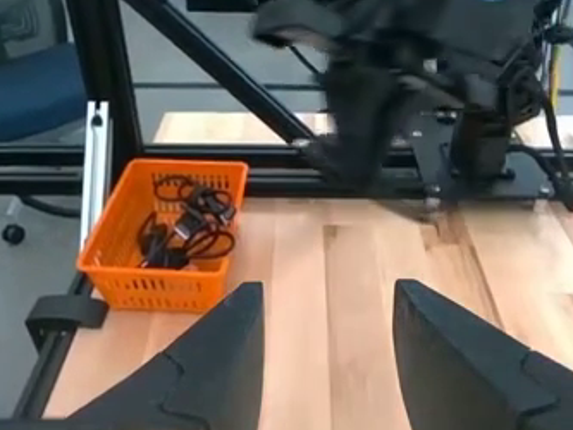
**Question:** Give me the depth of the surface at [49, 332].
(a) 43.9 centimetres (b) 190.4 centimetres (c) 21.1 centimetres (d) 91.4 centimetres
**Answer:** (a) 43.9 centimetres

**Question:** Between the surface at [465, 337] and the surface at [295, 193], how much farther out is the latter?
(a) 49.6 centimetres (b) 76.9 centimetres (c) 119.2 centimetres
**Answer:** (a) 49.6 centimetres

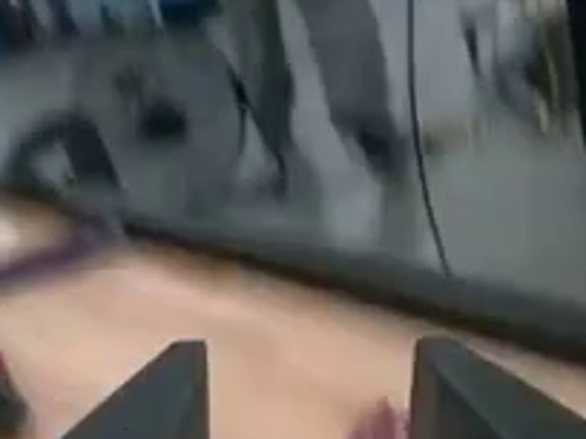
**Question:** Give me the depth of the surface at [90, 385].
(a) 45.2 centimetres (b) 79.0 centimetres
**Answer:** (a) 45.2 centimetres

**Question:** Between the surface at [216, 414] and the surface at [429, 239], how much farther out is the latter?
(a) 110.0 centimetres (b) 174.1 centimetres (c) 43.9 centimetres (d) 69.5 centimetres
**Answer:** (b) 174.1 centimetres

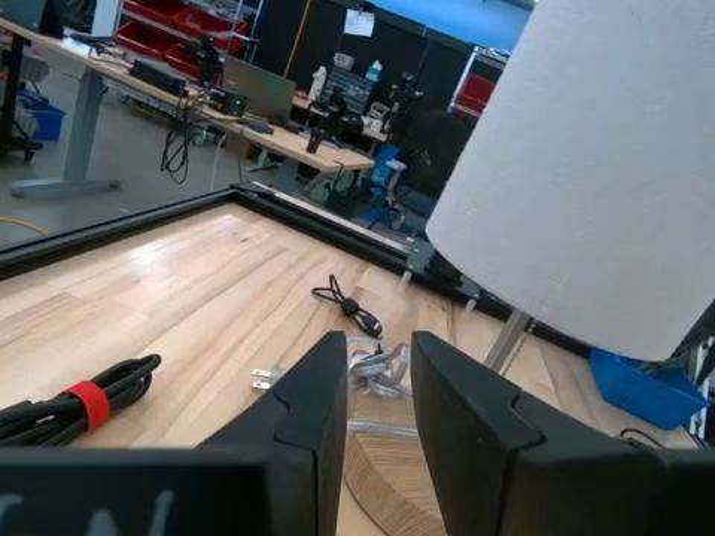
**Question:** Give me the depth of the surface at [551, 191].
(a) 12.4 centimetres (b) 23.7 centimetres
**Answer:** (b) 23.7 centimetres

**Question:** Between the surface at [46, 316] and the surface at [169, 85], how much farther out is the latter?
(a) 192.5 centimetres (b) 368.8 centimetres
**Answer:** (a) 192.5 centimetres

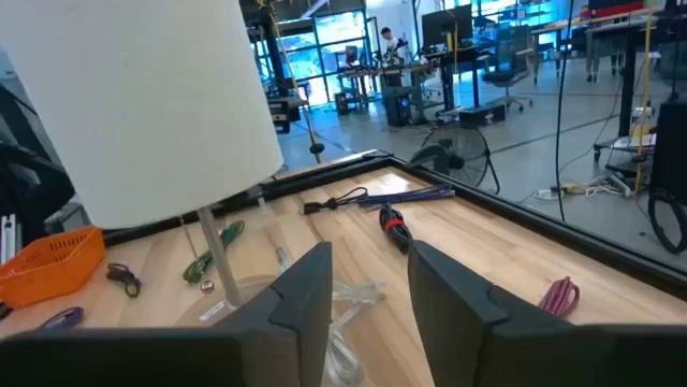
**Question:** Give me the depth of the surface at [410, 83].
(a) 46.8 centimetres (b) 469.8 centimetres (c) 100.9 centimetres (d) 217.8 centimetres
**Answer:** (b) 469.8 centimetres

